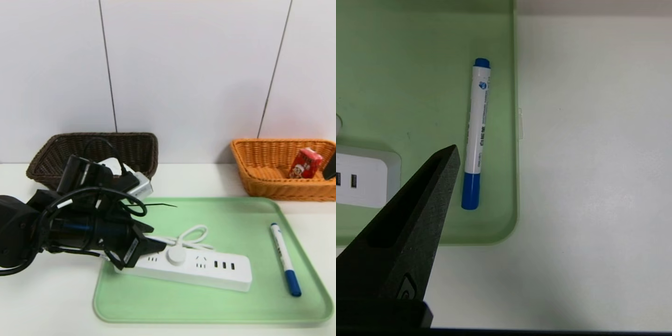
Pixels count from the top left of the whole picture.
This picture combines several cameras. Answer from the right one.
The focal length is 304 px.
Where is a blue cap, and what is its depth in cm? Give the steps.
Position in the image: (471, 191)
Endpoints: (469, 209), (471, 174)
Span in the image = sqrt((471 - 469)**2 + (209 - 174)**2) = 35 px
Real span ~ 3.7 cm
Distance = focal length * real span / span in the image = 304 * 3.7 / 35 = 32.1 cm
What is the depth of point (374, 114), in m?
0.291
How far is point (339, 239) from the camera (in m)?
0.321
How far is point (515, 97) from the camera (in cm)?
29.4
